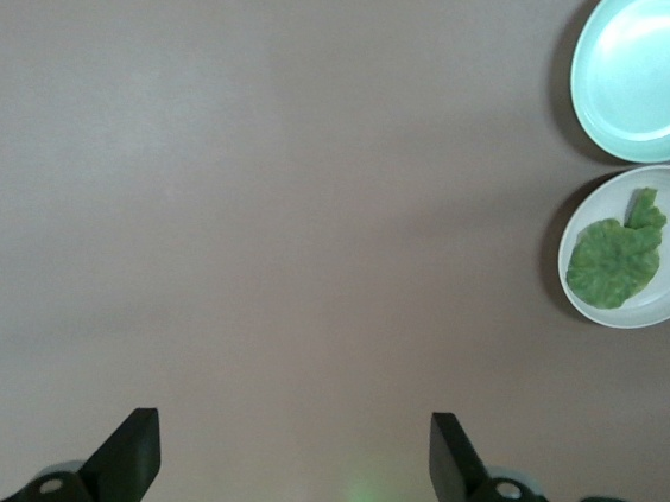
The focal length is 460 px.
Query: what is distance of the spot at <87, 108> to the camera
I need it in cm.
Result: 50.6
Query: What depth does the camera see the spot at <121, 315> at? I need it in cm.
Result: 57.5
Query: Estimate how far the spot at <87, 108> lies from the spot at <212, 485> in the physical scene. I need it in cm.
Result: 53.0
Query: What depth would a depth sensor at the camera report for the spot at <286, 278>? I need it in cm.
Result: 56.6
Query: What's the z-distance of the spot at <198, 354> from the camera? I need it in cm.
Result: 59.3
